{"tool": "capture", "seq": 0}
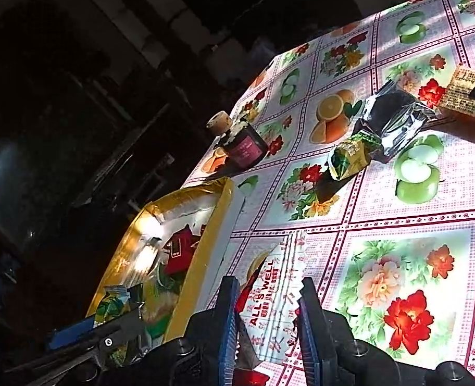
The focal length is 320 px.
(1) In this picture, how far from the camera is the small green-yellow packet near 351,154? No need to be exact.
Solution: 12 inches
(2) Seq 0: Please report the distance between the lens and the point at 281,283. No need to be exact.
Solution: 11 inches
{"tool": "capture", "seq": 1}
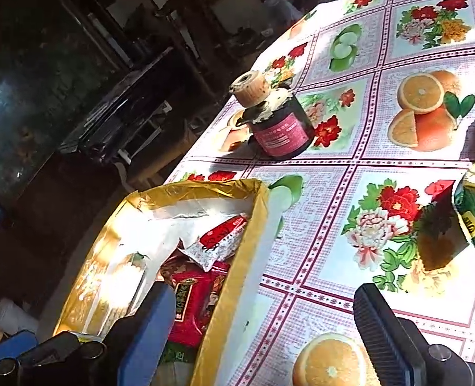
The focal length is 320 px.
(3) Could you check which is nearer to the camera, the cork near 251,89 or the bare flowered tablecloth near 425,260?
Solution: The bare flowered tablecloth
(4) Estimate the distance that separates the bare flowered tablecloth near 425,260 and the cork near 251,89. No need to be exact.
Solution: 8 inches
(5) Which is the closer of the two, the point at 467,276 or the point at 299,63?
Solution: The point at 467,276
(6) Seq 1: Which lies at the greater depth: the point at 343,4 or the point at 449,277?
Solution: The point at 343,4
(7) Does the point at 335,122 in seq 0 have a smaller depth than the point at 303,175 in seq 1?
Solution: No
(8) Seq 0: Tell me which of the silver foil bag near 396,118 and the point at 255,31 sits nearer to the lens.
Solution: The silver foil bag near 396,118
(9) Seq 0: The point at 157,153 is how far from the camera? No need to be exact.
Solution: 76 inches
